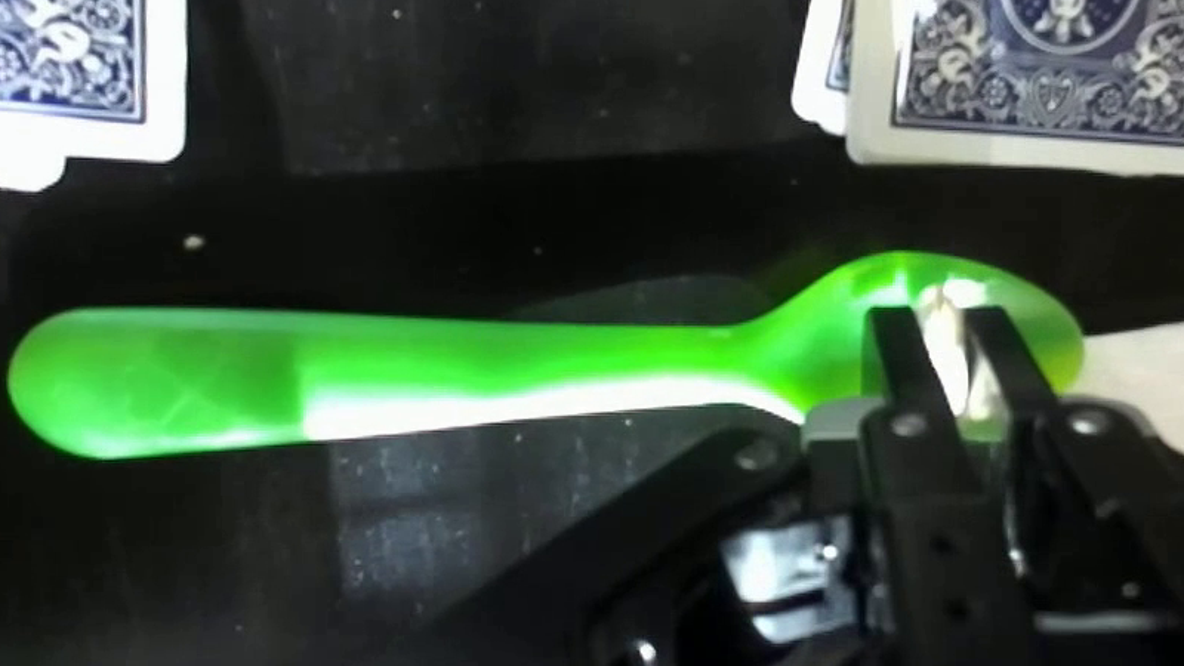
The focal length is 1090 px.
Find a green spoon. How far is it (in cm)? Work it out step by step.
Position in the image: (139, 379)
Endpoints: (11, 395), (1073, 321)
Size in the image = √((1073 - 11)² + (395 - 321)²) = 1065 px
Actual size ≈ 15.7 cm
Depth = focal length · actual size / size in the image = 1090 · 15.7 / 1065 = 16.1 cm
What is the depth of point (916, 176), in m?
0.178
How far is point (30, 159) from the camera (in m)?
0.147
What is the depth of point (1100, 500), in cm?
10.8
